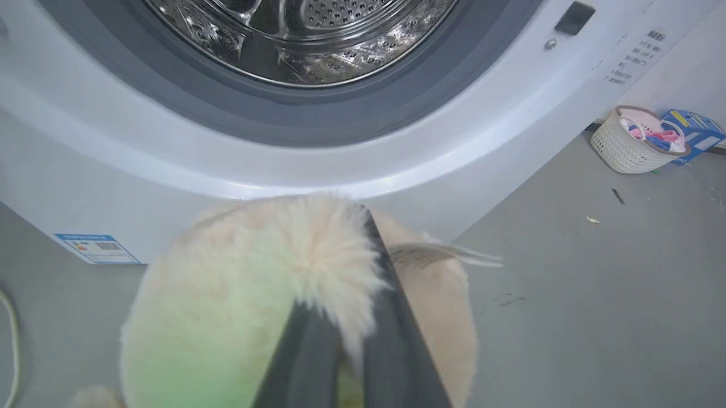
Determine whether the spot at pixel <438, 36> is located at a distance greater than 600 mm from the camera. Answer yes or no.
No.
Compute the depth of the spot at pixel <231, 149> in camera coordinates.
Around 280 mm.
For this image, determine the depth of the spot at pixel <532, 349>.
Around 549 mm.
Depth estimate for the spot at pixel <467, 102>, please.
Around 266 mm.
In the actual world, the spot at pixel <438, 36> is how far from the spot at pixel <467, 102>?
Around 71 mm.
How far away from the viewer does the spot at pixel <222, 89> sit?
Around 260 mm.
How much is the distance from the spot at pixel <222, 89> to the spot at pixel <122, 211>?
Around 192 mm.
